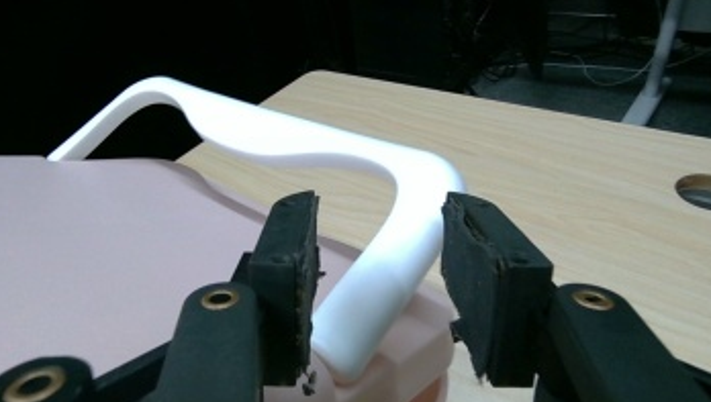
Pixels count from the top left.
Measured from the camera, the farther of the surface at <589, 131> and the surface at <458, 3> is the surface at <458, 3>.
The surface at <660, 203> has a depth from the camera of 39 cm.
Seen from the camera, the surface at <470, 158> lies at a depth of 48 cm.
